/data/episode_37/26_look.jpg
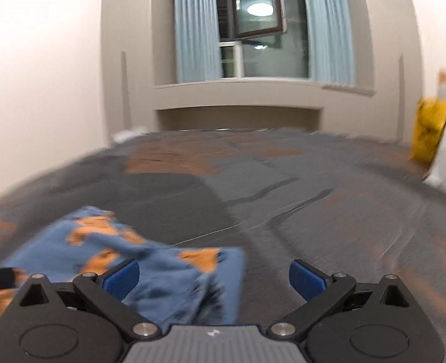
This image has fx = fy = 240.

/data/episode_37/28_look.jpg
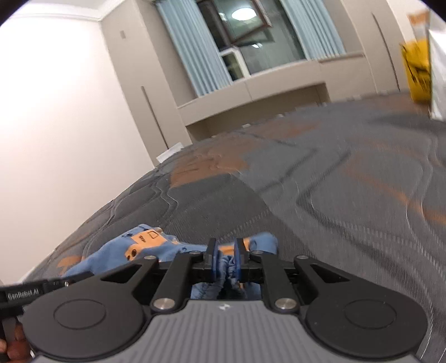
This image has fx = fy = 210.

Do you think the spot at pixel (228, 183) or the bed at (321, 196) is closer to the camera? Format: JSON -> {"answer": "bed at (321, 196)"}
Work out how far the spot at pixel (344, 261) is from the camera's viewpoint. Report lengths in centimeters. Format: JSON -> {"answer_cm": 16.2}
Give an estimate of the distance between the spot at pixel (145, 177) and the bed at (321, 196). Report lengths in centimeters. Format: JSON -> {"answer_cm": 85.7}
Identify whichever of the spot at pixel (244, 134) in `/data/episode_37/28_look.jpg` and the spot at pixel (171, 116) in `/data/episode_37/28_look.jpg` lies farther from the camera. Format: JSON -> {"answer": "spot at pixel (171, 116) in `/data/episode_37/28_look.jpg`"}
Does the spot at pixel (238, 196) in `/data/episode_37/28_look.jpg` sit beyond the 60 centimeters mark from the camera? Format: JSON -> {"answer": false}
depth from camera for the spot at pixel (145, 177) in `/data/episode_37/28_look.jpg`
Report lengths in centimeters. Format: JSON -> {"answer_cm": 94.8}
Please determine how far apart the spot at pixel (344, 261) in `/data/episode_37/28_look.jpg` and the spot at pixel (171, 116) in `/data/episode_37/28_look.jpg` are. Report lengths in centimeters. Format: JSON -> {"answer_cm": 199.9}
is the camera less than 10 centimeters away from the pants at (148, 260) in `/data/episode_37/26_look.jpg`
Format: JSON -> {"answer": false}
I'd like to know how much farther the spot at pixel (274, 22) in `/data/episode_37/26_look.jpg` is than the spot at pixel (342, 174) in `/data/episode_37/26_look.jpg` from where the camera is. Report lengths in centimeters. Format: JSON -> {"answer_cm": 155.4}
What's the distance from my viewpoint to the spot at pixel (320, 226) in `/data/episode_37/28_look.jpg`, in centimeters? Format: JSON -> {"answer_cm": 22.4}
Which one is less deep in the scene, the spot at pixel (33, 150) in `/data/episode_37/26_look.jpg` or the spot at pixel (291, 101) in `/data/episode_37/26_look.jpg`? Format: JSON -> {"answer": "spot at pixel (33, 150) in `/data/episode_37/26_look.jpg`"}
